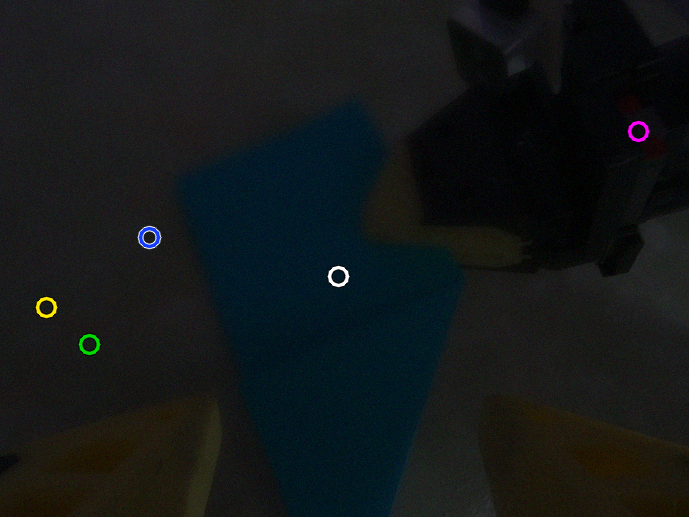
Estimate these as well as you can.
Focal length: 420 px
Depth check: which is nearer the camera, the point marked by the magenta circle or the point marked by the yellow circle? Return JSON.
{"answer": "point marked by the magenta circle"}
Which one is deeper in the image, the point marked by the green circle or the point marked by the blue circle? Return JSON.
{"answer": "point marked by the blue circle"}
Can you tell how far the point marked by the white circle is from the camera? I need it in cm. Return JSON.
{"answer_cm": 17.4}
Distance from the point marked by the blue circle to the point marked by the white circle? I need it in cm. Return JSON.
{"answer_cm": 9.0}
